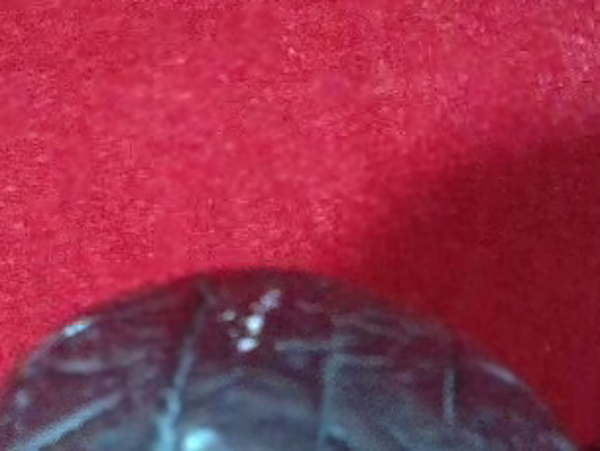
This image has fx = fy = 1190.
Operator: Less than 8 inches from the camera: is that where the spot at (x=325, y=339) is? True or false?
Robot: True
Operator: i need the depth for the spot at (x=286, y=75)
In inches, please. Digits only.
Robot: 6.7
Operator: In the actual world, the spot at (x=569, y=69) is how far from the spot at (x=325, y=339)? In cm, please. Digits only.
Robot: 9.3
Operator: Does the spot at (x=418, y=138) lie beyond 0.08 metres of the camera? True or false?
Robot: True
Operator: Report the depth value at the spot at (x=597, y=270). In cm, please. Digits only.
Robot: 17.9
